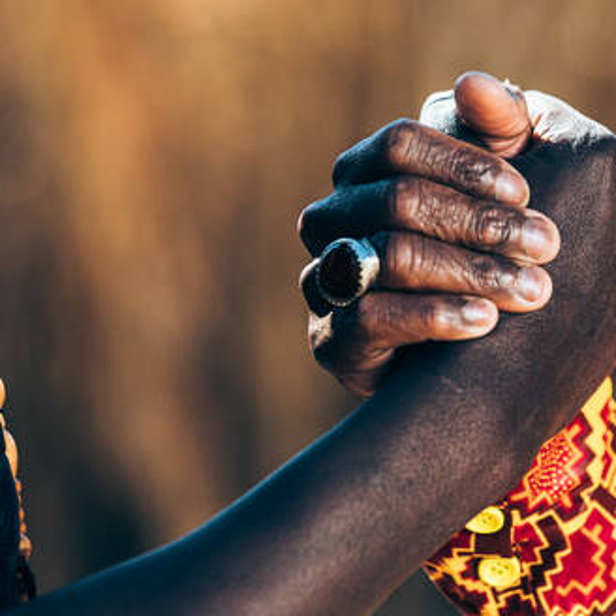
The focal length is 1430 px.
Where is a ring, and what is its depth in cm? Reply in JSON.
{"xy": [344, 273], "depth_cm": 39.4}
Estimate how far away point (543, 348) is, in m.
0.398
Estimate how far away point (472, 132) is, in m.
0.413
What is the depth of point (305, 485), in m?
0.361
